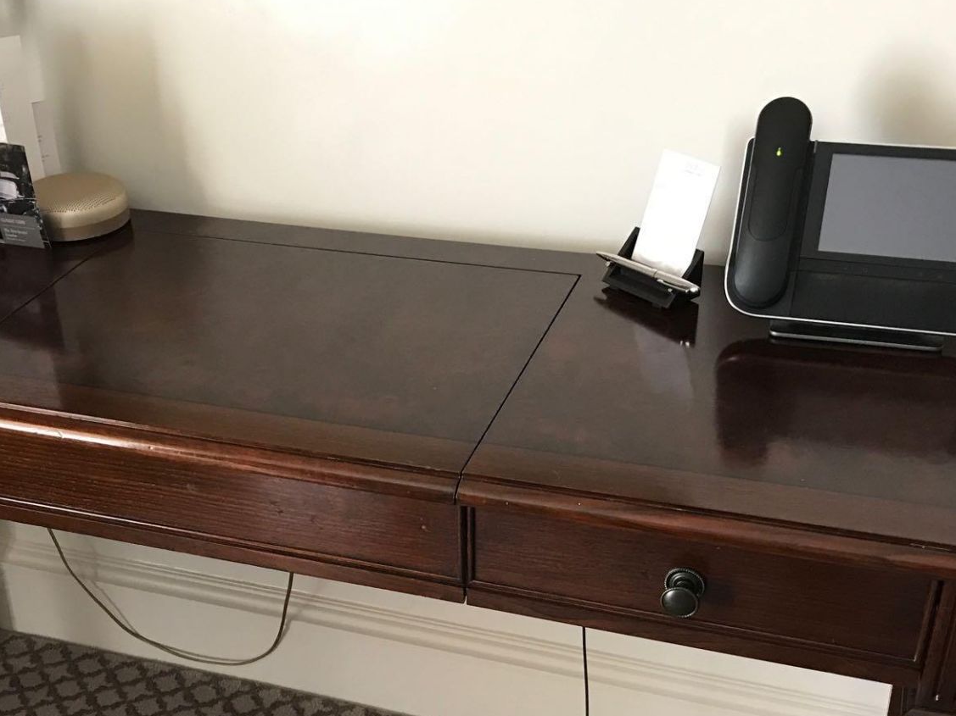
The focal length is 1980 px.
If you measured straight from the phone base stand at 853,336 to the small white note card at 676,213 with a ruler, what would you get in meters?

They're about 0.2m apart.

